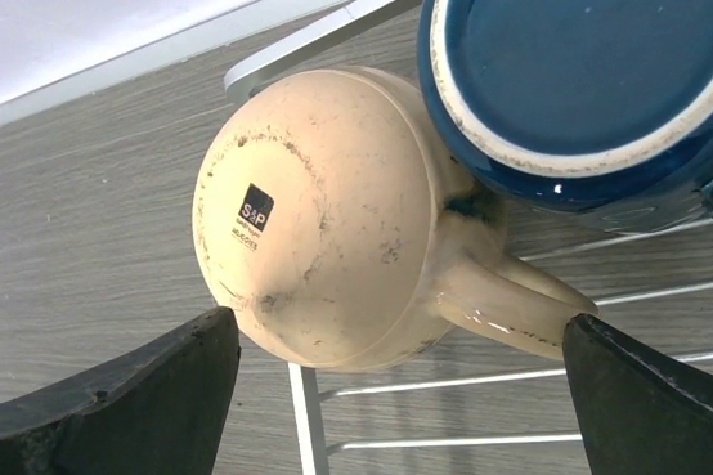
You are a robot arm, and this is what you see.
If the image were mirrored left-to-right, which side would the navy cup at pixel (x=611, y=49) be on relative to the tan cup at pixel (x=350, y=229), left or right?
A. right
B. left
B.
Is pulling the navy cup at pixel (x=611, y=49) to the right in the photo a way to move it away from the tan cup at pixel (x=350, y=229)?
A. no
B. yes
B.
